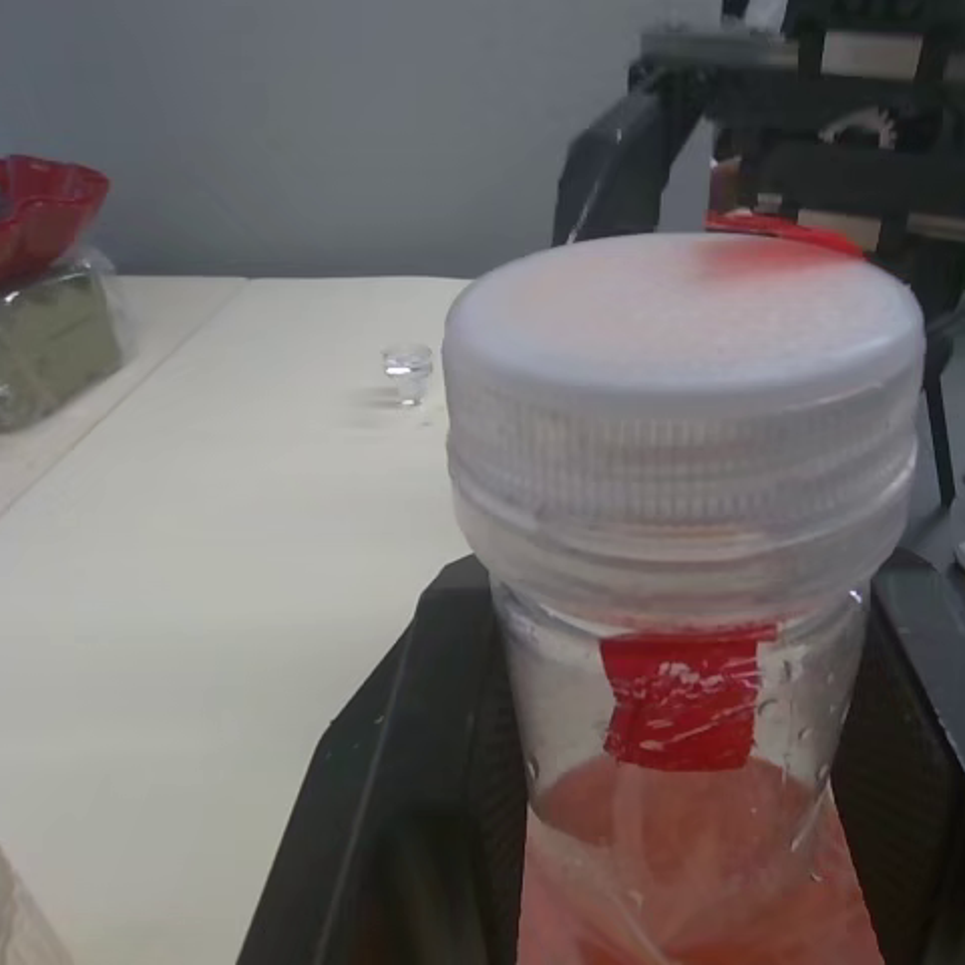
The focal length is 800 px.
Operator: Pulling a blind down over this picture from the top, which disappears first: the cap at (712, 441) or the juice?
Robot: The cap.
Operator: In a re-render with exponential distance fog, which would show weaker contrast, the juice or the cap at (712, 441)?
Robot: The juice.
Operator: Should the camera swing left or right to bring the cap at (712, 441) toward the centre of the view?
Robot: Right.
